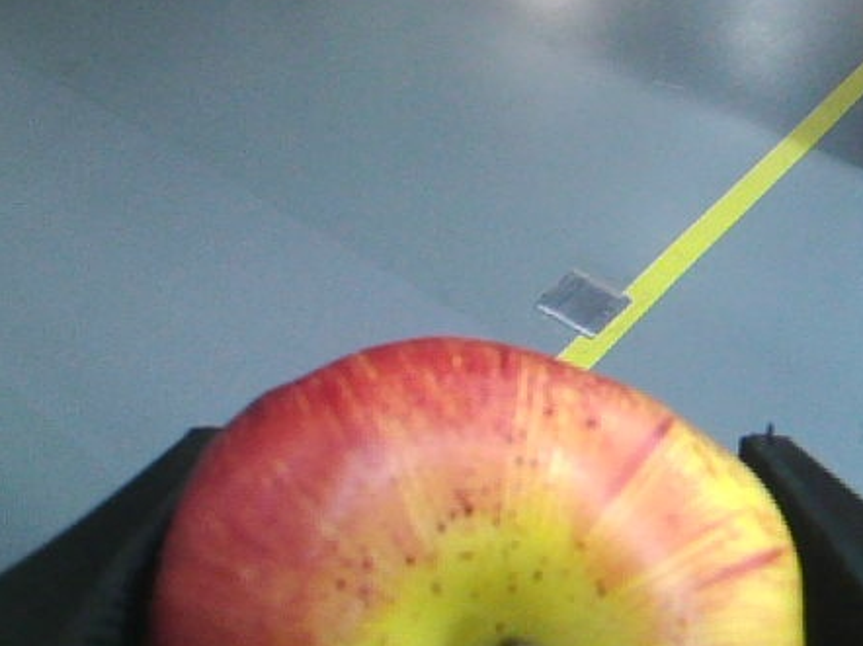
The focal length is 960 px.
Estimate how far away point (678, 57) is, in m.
2.235
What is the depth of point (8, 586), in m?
0.086
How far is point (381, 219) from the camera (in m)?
1.789
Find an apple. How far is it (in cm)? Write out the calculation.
Position in the image: (450, 549)
Edges: (163, 548), (793, 548)
Span in the image = 793 - 163 = 630 px
True span ≈ 6.2 cm
Distance from the camera = focal length · true span / span in the image = 960 · 6.2 / 630 = 9.4 cm
